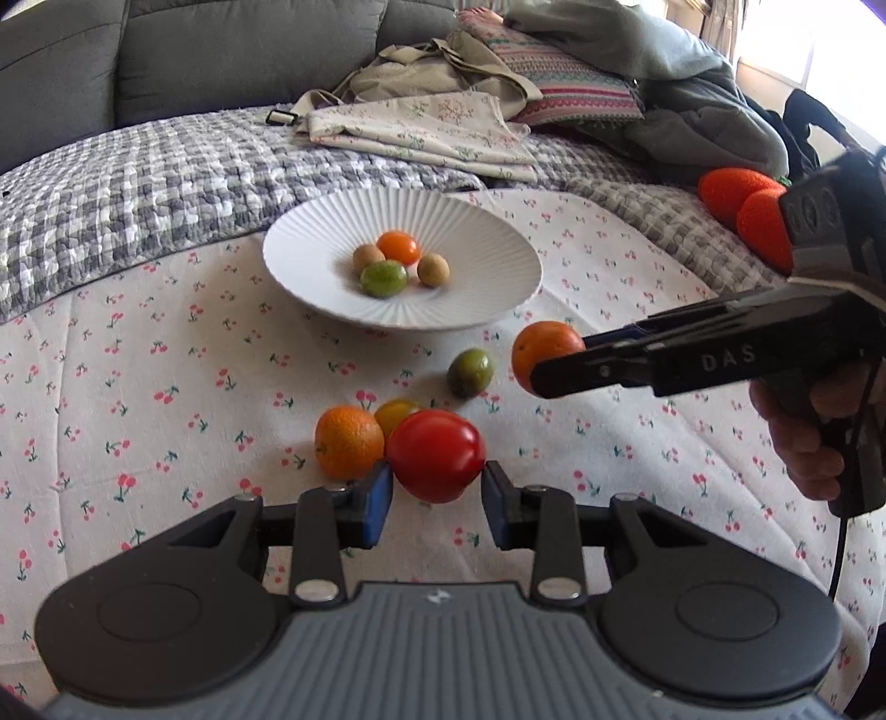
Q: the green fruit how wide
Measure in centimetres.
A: 3.1 cm
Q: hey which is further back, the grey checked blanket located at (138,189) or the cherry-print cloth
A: the grey checked blanket
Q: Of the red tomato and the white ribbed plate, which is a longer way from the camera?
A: the white ribbed plate
